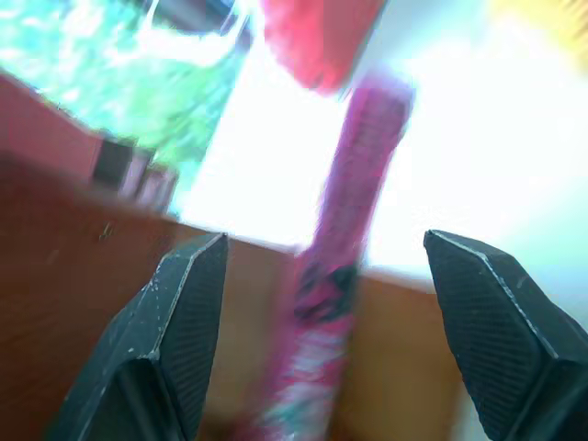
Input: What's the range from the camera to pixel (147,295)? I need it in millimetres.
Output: The depth is 68 mm.
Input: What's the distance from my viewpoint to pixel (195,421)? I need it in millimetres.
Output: That's 70 mm.
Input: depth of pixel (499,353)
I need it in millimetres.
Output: Depth: 68 mm.
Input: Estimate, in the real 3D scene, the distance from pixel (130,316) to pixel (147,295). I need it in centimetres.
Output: My estimate is 0.5 cm.
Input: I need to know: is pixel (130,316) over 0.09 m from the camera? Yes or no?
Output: No.
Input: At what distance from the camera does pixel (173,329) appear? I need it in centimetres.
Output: Maybe 6.3 cm.
